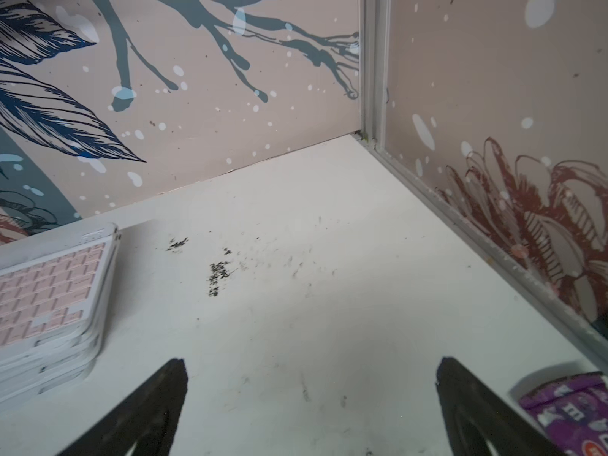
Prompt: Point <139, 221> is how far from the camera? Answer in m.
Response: Measured from the camera, point <139, 221> is 0.420 metres away.

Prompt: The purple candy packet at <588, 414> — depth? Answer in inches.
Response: The z-distance from the camera to the purple candy packet at <588, 414> is 6.7 inches.

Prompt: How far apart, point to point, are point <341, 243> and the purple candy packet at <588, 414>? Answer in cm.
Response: A straight line from point <341, 243> to the purple candy packet at <588, 414> would be 23.8 centimetres long.

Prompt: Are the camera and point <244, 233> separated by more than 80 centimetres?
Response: no

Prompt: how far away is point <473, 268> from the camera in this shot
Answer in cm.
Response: Point <473, 268> has a depth from the camera of 27.5 centimetres.

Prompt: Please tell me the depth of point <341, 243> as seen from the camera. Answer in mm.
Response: Seen from the camera, point <341, 243> lies at a depth of 330 millimetres.

